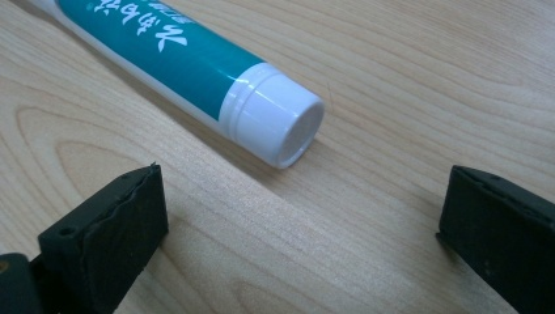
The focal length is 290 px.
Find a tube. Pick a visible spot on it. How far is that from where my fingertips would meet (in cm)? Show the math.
Where the fingertips would meet: at (299, 173), depth ≈ 11.2 cm
Tube: at (220, 83), depth ≈ 9.2 cm
Ahead = object depth - fingertip depth = 9.2 - 11.2 = -2.0 cm
Right of the fingertips ≈ -2.7 cm
Down from the fingertips ≈ -3.0 cm
Straight-line distance = √(ahead² + right² + down²) = √((-2.0)² + (-2.7)² + (-3.0)²) = 4.5 cm
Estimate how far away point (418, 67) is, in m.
0.128
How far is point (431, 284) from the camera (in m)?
0.091
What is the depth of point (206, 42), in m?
0.099
